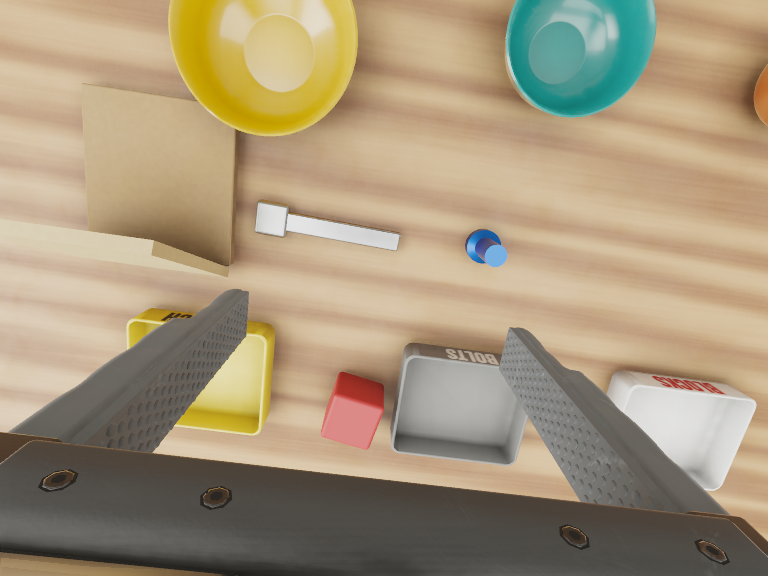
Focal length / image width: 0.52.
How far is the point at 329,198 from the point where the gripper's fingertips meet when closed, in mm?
210

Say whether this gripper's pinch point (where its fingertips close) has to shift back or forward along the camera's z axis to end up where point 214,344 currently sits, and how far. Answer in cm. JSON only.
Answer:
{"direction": "back", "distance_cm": 4.8}

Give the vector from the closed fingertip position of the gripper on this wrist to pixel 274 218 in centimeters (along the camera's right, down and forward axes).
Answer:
(-9.7, -8.5, 17.1)

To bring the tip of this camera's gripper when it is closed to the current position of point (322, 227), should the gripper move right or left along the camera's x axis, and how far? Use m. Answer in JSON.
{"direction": "left", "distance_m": 0.054}

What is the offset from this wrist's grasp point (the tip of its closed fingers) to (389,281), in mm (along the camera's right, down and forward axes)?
(8, -28, 198)

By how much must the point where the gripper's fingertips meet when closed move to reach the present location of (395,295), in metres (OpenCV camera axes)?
(0.014, -0.014, 0.202)

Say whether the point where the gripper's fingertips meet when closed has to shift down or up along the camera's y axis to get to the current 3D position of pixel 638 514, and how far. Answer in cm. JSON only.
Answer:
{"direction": "down", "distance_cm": 2.0}

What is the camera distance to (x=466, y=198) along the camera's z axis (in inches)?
15.11

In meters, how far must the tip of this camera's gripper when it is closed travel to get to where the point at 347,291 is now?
0.20

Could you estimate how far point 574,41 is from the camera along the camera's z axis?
34.2cm

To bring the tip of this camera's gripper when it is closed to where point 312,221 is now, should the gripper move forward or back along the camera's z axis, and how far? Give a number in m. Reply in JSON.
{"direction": "forward", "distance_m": 0.174}

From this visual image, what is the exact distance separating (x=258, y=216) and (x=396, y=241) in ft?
0.42

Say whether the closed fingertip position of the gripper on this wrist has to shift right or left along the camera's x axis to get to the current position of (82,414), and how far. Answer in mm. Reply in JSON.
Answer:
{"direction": "left", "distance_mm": 66}

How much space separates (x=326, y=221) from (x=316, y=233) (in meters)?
0.01

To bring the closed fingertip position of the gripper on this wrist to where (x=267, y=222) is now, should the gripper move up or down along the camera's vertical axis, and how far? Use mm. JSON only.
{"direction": "up", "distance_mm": 82}

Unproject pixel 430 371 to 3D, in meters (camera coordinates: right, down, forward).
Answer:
(0.048, 0.086, 0.428)

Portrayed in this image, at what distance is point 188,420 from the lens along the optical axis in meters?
0.42

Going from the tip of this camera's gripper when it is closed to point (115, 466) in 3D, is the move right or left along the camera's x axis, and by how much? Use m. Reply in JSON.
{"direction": "left", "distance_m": 0.041}

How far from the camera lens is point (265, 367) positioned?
0.39 meters

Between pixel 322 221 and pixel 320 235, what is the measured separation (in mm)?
13
